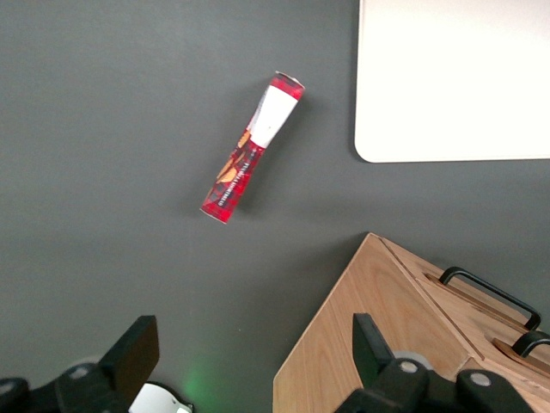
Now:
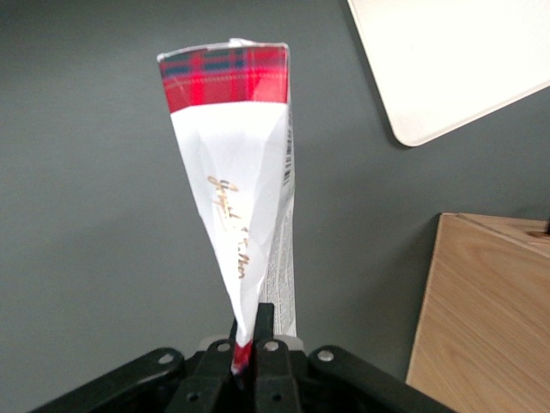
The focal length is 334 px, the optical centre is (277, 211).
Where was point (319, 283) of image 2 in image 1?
[237, 248]
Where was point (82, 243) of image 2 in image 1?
[35, 118]
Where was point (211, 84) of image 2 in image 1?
moved
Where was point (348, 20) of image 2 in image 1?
[355, 22]
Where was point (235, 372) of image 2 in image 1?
on the gripper
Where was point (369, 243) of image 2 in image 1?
[296, 231]
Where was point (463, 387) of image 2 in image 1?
[315, 383]
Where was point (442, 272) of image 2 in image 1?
[346, 283]
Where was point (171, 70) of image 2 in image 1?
moved
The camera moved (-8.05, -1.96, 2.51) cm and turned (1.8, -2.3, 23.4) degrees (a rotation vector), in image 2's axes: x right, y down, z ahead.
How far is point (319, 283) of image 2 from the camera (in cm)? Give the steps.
In image 1: (237, 248)
Lens distortion: small
Corrected for the turn = (237, 248) rotated by (-1.8, 2.3, -23.4) degrees = (270, 268)
Shift in x = 270 - 319 = -49 px
Pixels from centre = 270 - 277 = -7 px
Depth = (focal length × move right - pixels from centre × move ahead) / shift = (334 × (-8.05) - (-7) × 2.51) / (-49) = (-2688.7 - (-17.57)) / (-49) = -2671.13 / (-49) = 54.5 cm
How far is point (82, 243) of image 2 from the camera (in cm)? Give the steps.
In image 1: (35, 118)
Lens distortion: small
Corrected for the turn = (35, 118) rotated by (-1.8, 2.3, -23.4) degrees = (41, 229)
Shift in x = 41 - 82 = -41 px
Pixels from centre = 41 - 277 = -236 px
Depth = (focal length × move right - pixels from centre × move ahead) / shift = (334 × (-8.05) - (-236) × 2.51) / (-41) = (-2688.7 - (-592.36)) / (-41) = -2096.34 / (-41) = 51.1 cm
